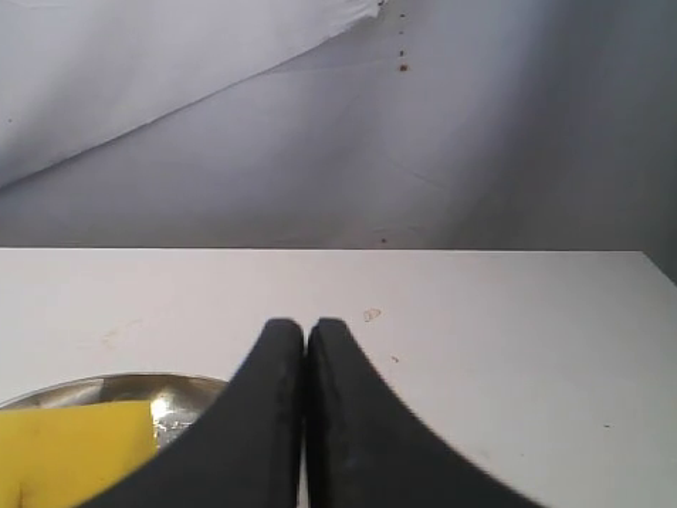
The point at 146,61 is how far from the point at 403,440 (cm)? 85.3 cm
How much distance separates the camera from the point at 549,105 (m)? 0.921 m
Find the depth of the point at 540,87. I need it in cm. 90.9 cm
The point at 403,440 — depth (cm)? 8.5 cm
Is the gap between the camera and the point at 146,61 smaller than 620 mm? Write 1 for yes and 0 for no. 0
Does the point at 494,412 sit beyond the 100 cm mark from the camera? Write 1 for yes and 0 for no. 0
